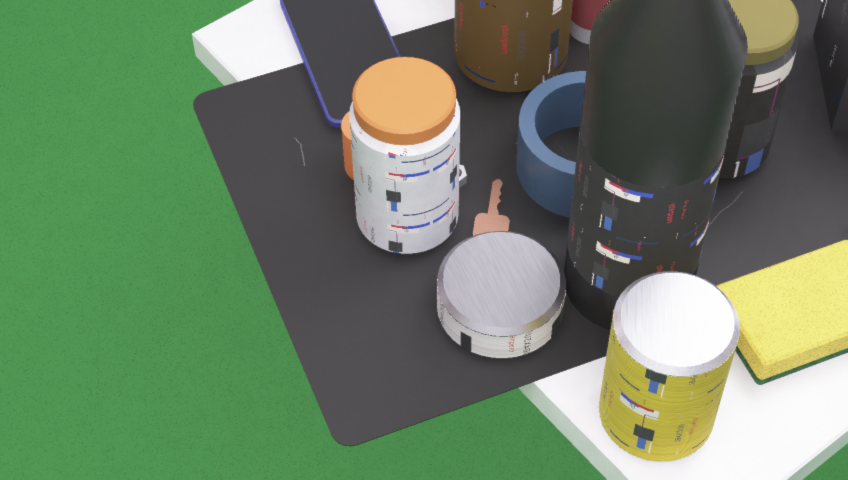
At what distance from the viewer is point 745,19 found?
3.301ft

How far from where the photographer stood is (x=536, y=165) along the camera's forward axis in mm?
1054

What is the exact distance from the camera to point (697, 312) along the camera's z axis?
2.936ft

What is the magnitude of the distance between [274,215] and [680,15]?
0.375 metres

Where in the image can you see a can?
(667, 365)

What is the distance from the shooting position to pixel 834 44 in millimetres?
1113

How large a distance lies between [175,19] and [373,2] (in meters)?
0.950

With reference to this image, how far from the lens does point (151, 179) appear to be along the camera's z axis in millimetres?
1918

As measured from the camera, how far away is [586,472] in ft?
5.463

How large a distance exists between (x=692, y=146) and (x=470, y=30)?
287 millimetres

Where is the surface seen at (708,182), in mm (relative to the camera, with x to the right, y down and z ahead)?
(170, -34, 909)

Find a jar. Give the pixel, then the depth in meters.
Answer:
(405,154), 0.967 meters

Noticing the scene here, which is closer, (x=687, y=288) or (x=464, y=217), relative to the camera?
(x=687, y=288)

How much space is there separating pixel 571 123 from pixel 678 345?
285 millimetres

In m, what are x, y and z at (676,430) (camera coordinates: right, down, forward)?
(0.153, 0.115, 0.923)

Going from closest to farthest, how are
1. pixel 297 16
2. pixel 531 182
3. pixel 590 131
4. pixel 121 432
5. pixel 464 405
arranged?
pixel 590 131
pixel 464 405
pixel 531 182
pixel 297 16
pixel 121 432

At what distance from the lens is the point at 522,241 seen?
102.0cm

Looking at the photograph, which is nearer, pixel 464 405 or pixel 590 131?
pixel 590 131

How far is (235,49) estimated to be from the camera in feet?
3.866
